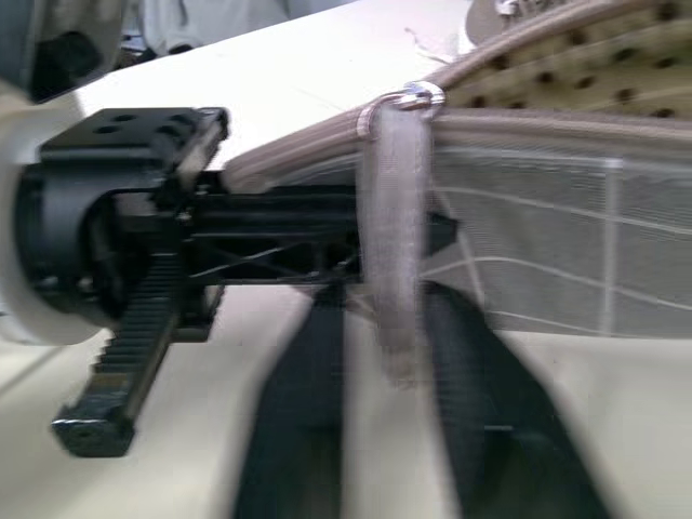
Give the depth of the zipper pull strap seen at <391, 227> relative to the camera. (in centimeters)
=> approx. 8.7cm
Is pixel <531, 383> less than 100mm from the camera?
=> yep
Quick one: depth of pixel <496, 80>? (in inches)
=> approx. 4.0in
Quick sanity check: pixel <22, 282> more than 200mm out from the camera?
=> nope
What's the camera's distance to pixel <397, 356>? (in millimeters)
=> approx. 95mm
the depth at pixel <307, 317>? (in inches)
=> approx. 3.3in
